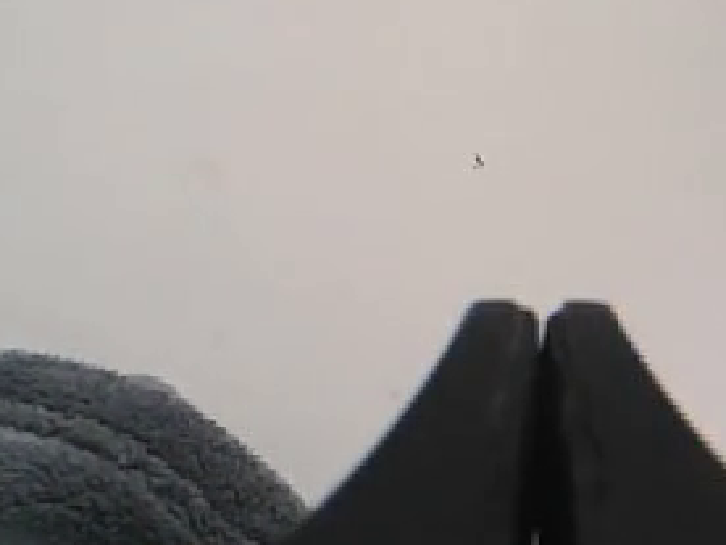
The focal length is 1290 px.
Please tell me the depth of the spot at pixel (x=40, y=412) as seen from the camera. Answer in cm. 27.5 cm
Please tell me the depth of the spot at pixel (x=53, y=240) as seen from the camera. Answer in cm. 40.5 cm
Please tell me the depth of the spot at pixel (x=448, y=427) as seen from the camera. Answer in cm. 9.3 cm
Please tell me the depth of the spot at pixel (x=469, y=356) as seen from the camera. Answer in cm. 10.5 cm
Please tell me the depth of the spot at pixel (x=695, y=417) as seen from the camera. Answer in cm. 35.1 cm
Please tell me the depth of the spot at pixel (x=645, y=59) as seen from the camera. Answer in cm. 48.3 cm
